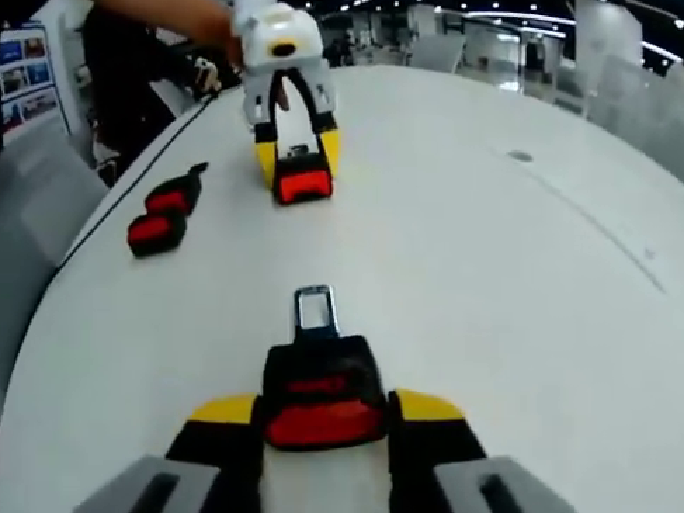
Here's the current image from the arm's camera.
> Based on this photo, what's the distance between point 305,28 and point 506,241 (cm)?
24.6
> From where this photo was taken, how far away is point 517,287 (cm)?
17.8
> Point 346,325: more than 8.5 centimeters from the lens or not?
Yes.
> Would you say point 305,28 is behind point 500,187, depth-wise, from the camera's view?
No.
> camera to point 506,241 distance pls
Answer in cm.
21.4
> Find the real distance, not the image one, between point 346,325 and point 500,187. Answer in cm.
23.1
